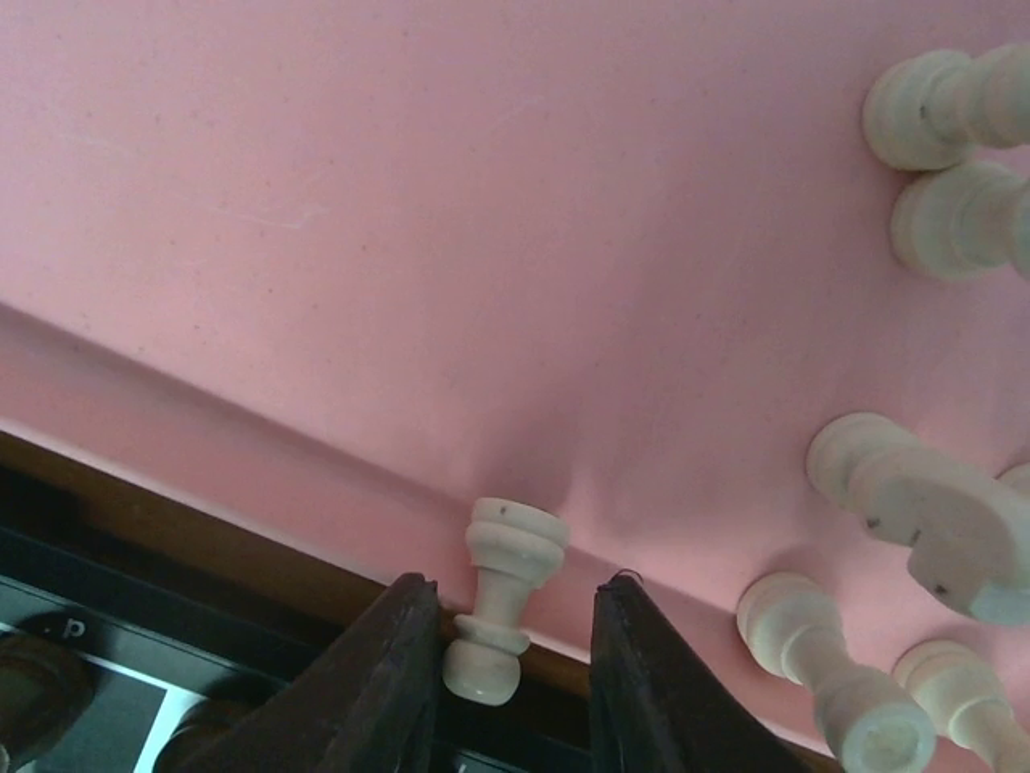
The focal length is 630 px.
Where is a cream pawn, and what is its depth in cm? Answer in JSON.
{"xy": [502, 601], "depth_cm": 9.1}
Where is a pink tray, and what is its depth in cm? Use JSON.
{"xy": [485, 211], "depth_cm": 9.3}
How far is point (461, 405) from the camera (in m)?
0.101
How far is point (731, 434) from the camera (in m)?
0.103
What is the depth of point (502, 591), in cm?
9.1
